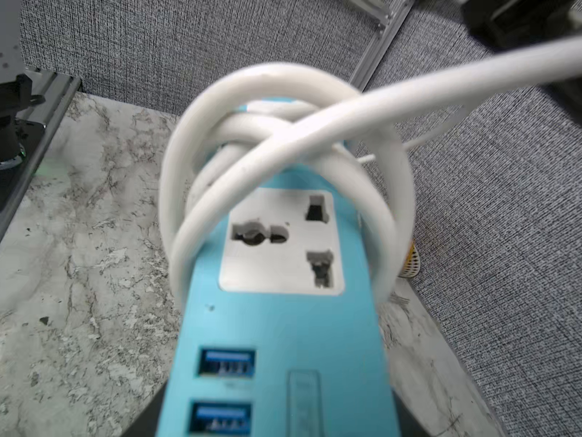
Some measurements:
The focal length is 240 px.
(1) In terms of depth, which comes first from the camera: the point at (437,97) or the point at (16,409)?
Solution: The point at (437,97), it seems.
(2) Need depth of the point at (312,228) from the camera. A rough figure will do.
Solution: Roughly 8 centimeters.
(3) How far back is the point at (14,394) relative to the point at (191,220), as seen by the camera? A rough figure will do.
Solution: The point at (14,394) is 15 centimeters farther back.
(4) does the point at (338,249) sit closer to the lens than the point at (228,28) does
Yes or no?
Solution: yes
